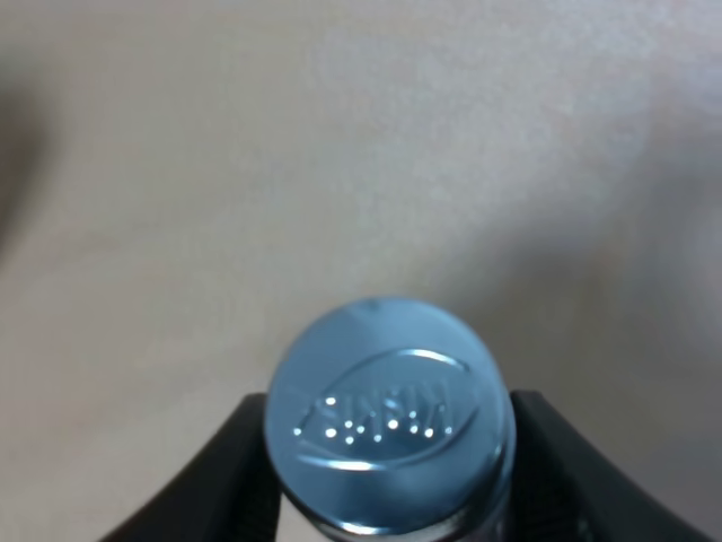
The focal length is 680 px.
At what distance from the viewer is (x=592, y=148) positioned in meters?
0.239

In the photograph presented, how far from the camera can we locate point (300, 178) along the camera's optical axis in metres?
0.250

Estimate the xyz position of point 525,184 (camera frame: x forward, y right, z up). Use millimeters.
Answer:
(236, 57, 28)

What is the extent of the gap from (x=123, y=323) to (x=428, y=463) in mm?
168

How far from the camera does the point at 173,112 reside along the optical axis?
27.3cm

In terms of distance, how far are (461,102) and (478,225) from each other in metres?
0.053

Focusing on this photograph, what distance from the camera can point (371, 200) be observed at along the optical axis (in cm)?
24.2

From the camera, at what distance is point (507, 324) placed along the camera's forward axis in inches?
8.43

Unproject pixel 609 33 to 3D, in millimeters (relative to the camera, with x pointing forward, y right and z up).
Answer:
(261, 94, 88)

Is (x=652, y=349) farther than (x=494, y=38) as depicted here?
No

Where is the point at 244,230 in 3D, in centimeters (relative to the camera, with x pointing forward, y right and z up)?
(24.3, -4.1, 1.2)

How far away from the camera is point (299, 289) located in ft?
0.753

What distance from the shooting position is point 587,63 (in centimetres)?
25.6

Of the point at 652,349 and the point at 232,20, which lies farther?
the point at 232,20

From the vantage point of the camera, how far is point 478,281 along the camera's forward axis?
0.222 meters

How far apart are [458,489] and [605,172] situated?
0.567ft

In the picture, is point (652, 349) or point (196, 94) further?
point (196, 94)

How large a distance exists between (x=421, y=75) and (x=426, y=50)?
0.012 meters

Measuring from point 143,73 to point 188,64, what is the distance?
0.064ft

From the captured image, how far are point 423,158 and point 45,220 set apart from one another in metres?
0.142

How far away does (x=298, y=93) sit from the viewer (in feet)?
0.878
